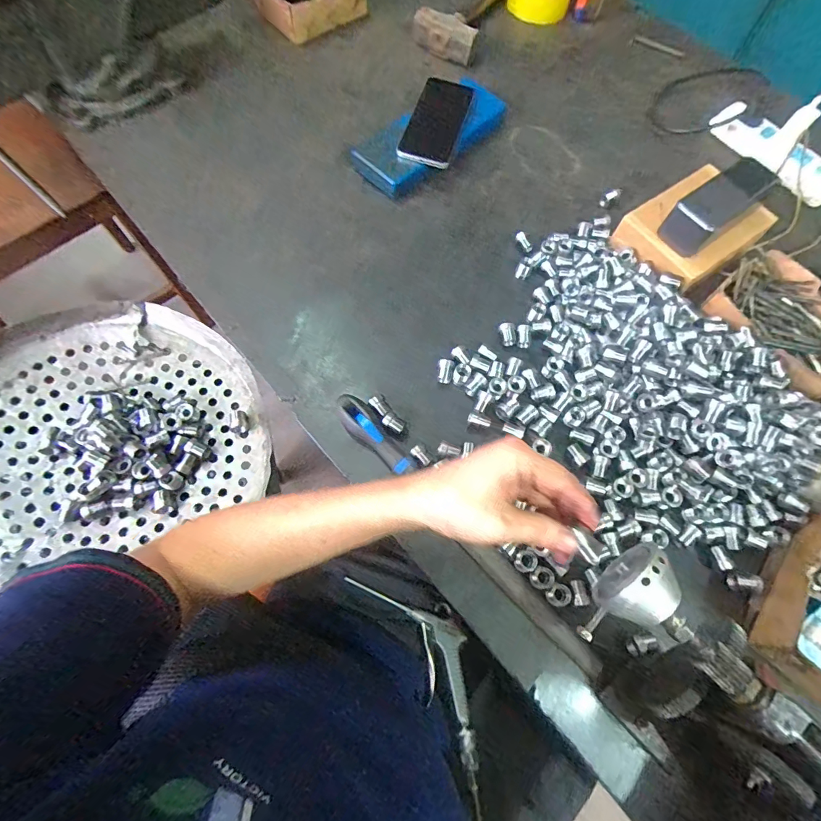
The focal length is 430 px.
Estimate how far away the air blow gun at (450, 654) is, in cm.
50.8
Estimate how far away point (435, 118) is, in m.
0.63
